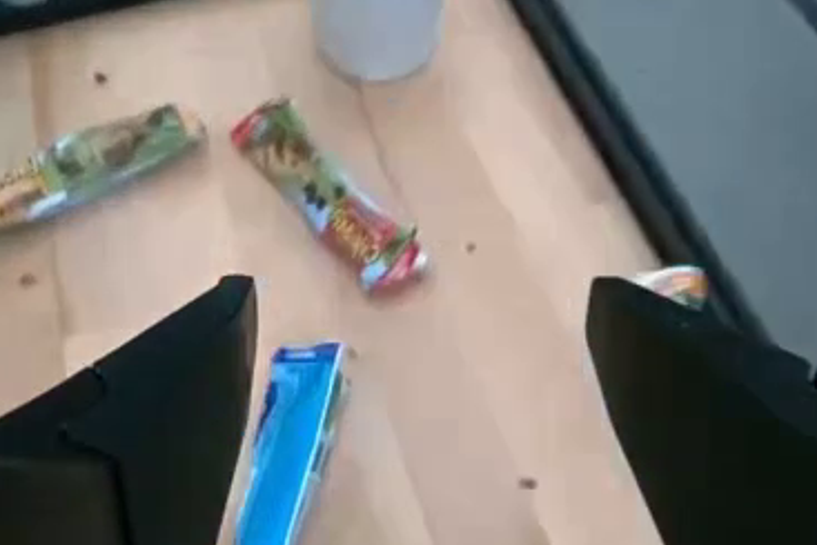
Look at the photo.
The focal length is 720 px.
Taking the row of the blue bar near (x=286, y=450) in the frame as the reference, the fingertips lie above it.
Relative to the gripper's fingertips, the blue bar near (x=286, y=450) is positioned 40 millimetres left, 157 millimetres down and 148 millimetres forward.
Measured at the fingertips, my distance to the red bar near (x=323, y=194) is 261 millimetres.
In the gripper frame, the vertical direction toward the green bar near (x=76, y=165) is down.
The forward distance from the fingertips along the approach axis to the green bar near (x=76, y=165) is 260 millimetres.
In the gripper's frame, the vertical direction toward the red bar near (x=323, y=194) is down.
